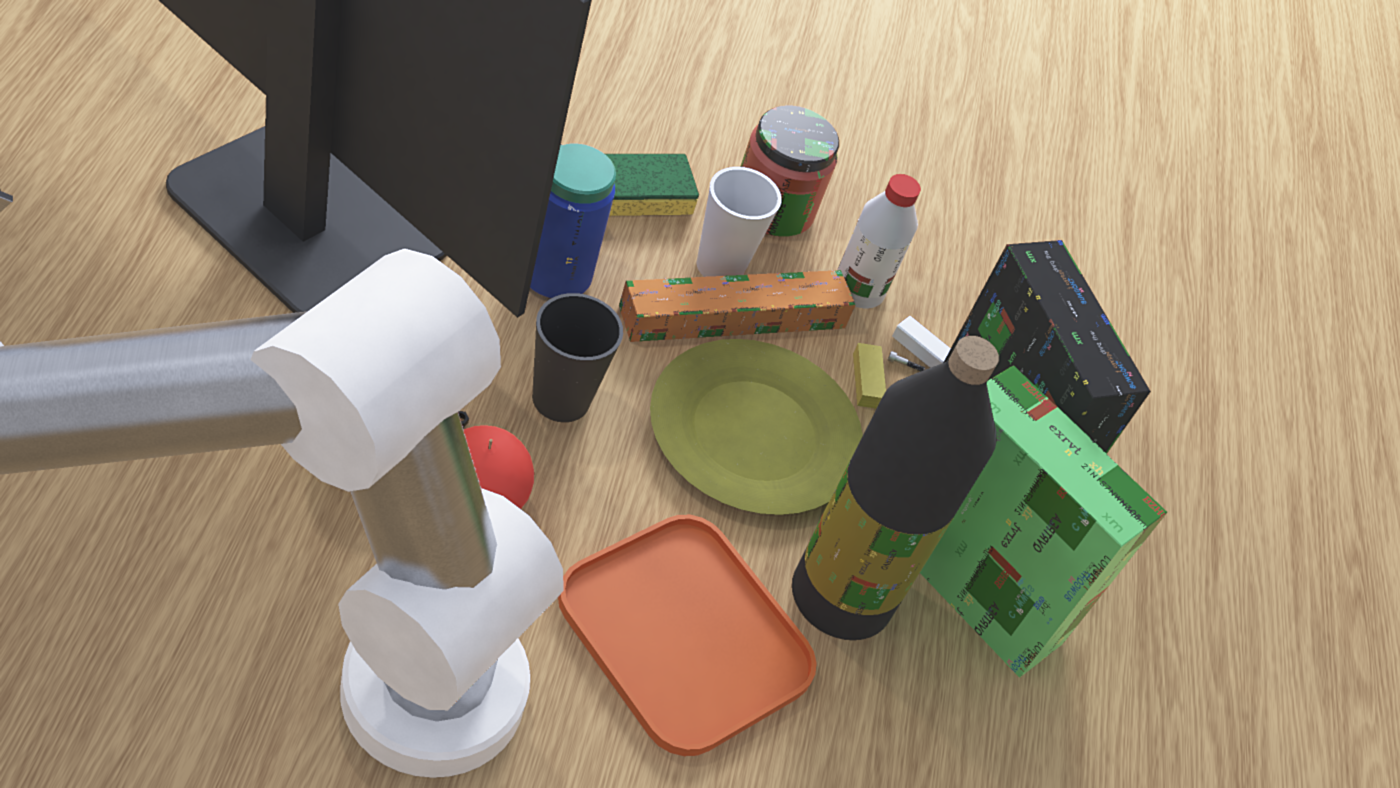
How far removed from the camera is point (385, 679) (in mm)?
1061

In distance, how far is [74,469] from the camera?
1.213 m

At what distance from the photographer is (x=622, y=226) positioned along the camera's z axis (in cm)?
151.4

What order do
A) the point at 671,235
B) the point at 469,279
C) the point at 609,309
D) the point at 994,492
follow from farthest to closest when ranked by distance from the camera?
the point at 671,235
the point at 469,279
the point at 609,309
the point at 994,492

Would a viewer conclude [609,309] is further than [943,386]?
Yes

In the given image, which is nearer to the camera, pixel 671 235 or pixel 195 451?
pixel 195 451

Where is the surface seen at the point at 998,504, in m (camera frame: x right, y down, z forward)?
(0.231, 0.086, 1.225)

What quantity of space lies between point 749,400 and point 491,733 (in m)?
0.419

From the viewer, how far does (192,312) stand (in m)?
1.333

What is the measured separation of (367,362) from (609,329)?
441 mm

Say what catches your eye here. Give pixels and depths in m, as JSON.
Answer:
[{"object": "box", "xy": [735, 305], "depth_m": 1.433}, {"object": "tray", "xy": [686, 634], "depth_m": 1.241}]

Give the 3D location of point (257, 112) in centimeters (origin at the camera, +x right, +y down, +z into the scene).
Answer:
(-41.9, -26.7, 149.8)

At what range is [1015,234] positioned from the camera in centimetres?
163.8

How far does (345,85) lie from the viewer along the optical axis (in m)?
1.277

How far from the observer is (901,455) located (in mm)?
1105

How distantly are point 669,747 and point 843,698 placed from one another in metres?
0.153

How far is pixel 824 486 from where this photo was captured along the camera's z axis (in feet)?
4.444

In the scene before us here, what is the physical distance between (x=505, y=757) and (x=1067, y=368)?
52.0 cm
